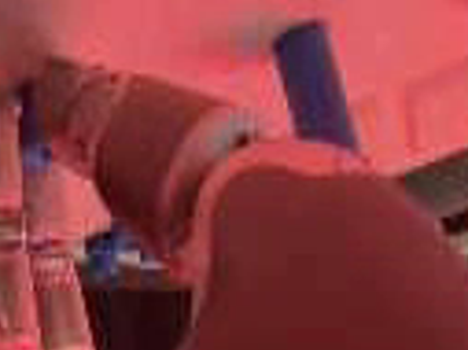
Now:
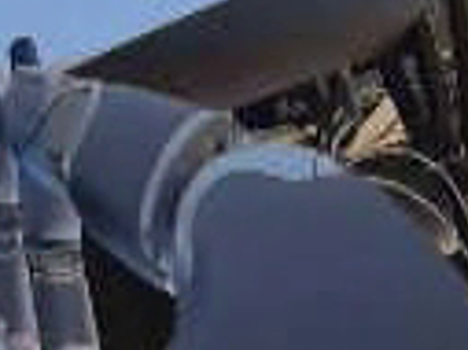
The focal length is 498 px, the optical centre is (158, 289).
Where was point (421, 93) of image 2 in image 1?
out of view
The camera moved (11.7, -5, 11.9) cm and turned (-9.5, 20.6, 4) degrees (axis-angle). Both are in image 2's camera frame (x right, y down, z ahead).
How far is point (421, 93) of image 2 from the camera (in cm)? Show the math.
Match in image 1: out of view, so can't triangulate
Depth by eye: about 54.3 cm
